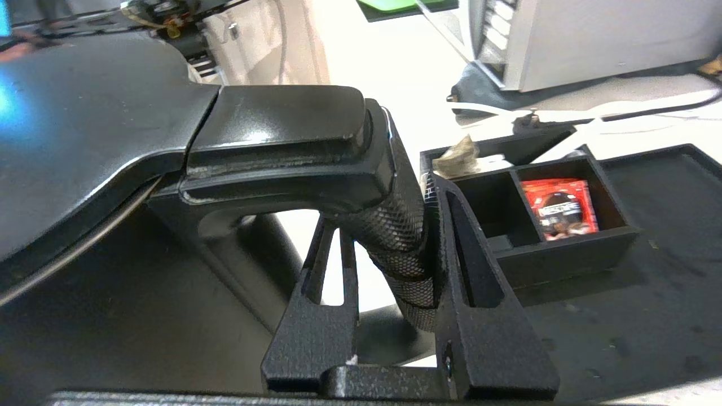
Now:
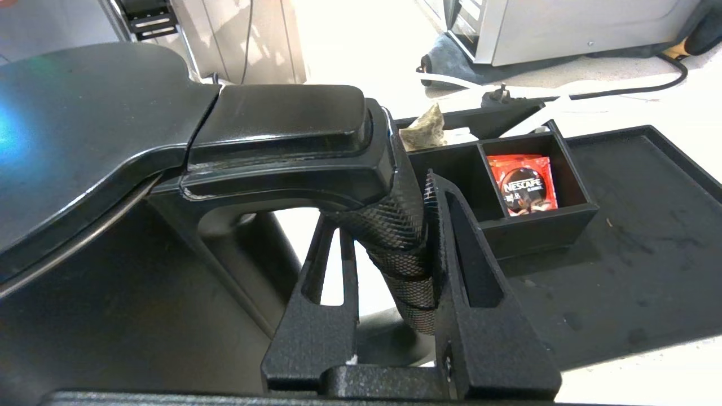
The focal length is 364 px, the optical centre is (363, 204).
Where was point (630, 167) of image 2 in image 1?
[672, 187]
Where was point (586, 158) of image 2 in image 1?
[624, 180]
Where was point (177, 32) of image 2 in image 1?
[216, 73]
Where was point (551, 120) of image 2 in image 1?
[584, 145]
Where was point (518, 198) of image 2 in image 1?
[554, 222]
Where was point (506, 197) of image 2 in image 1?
[542, 221]
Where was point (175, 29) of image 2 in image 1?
[214, 70]
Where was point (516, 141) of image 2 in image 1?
[549, 166]
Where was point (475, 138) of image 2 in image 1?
[508, 165]
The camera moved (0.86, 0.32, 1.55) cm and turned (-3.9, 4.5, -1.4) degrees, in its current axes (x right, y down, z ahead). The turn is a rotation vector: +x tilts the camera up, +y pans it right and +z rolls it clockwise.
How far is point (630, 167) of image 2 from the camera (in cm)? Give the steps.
Match in image 1: (672, 187)
Lens distortion: small
With the camera's turn undone = (672, 187) rotated by (3.9, -4.5, 1.4) degrees = (628, 171)
Shift in y = 171 - 167 = 4 px, too small to triangulate
Depth ~ 42.0 cm
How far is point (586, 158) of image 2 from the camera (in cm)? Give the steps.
Match in image 1: (624, 180)
Lens distortion: small
With the camera's turn undone = (624, 180) rotated by (3.9, -4.5, 1.4) degrees = (585, 163)
Shift in y = 163 - 158 = 5 px, too small to triangulate
Depth ~ 43.0 cm
